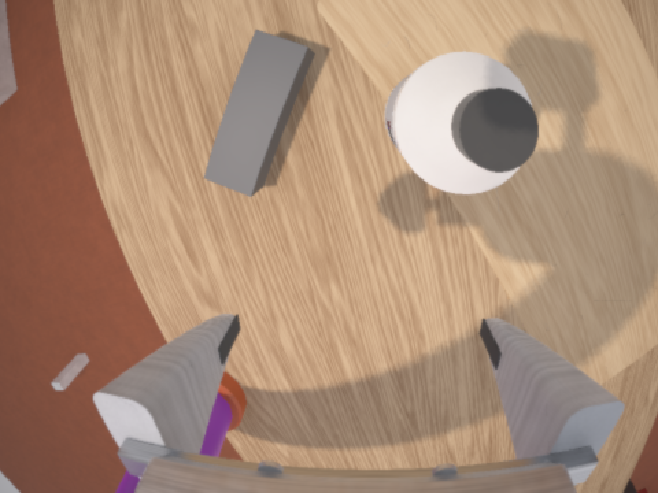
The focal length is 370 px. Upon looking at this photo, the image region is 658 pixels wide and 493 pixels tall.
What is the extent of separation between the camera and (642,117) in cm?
22.0

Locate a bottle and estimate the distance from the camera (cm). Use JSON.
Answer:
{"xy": [476, 123], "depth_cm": 11.4}

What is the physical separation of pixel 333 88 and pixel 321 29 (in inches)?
1.77

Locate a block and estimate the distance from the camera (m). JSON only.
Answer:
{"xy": [258, 112], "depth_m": 0.227}

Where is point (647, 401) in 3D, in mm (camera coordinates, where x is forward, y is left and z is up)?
(333, -418, -211)

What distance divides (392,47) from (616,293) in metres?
0.302

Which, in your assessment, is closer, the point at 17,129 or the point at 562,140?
the point at 562,140

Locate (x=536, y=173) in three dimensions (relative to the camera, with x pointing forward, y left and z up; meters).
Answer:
(0.252, -0.159, 0.057)

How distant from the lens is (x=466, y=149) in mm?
117

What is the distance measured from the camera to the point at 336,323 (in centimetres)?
31.8

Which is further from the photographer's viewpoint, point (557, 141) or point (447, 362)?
point (447, 362)

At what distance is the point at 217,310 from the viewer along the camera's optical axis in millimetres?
325

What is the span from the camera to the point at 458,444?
368mm

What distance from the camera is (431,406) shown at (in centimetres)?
34.7

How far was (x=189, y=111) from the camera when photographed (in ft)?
0.861

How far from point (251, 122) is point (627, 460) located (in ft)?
2.245

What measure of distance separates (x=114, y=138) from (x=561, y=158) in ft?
1.206

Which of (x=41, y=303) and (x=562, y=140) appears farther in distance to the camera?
(x=41, y=303)

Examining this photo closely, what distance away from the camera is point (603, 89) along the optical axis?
0.718 ft
